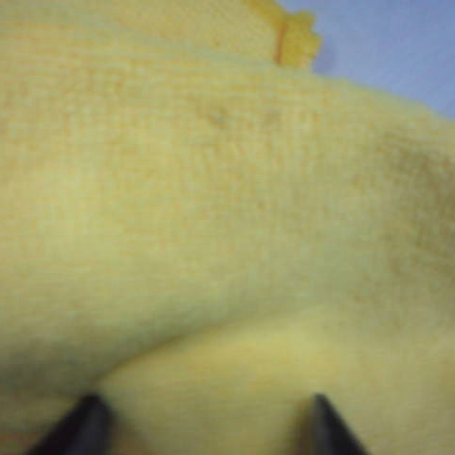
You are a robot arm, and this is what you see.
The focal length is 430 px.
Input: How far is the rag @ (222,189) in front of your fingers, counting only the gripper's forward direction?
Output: Close to 29 mm.
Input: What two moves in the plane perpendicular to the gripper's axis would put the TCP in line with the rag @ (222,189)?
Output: It's 3 mm to the right and 38 mm up in the gripper's frame.
